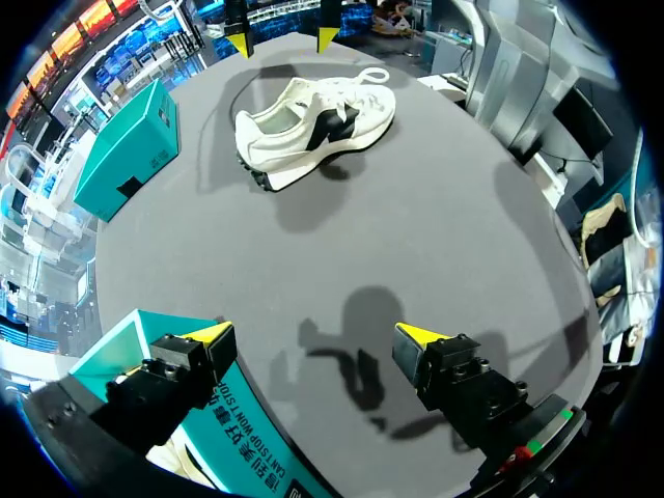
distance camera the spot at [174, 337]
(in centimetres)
6.9 centimetres

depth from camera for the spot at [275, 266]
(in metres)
0.283 metres

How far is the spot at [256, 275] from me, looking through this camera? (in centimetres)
28.2 centimetres

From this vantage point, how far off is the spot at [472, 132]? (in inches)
12.9 inches

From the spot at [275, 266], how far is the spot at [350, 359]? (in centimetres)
15.1 centimetres

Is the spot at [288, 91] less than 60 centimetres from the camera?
Yes

